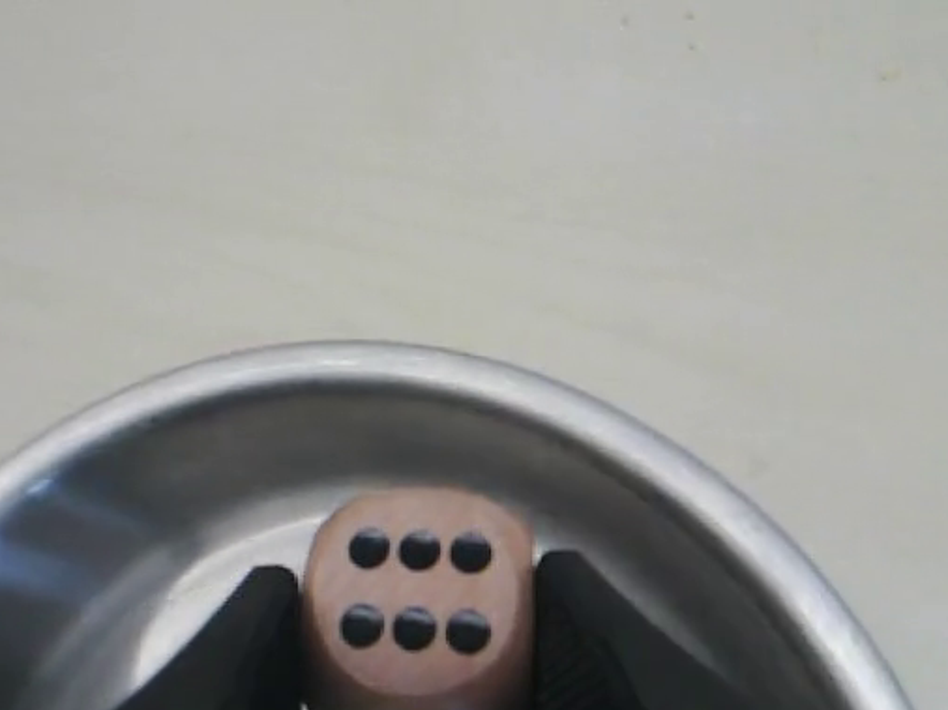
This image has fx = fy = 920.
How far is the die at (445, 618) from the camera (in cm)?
10.0
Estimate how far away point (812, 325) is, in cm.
18.9
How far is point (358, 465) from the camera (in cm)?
17.4
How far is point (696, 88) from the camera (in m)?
0.214
